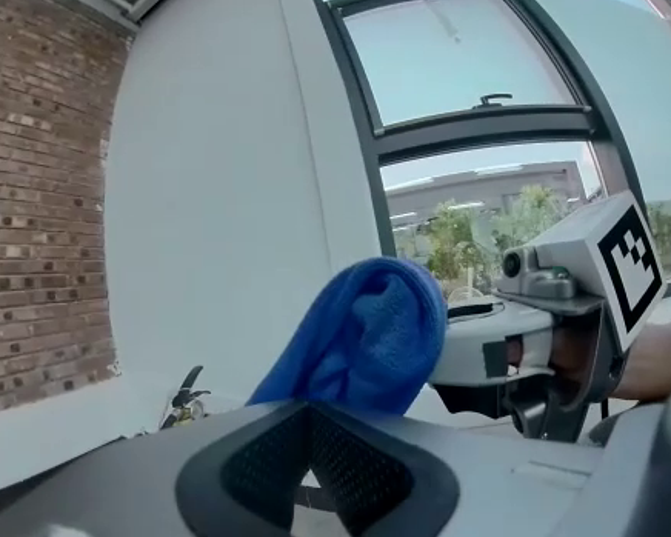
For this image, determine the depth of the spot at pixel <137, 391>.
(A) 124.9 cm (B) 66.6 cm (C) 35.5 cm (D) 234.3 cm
(B)
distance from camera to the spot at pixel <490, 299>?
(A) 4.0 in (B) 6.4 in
(B)
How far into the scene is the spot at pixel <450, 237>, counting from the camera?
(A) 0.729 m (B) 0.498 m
(A)
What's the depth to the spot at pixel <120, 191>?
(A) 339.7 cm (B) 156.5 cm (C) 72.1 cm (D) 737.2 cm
(C)
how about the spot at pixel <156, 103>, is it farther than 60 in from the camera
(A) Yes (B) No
(B)
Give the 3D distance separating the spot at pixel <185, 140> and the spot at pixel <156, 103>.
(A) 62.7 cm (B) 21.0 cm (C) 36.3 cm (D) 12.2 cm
(C)
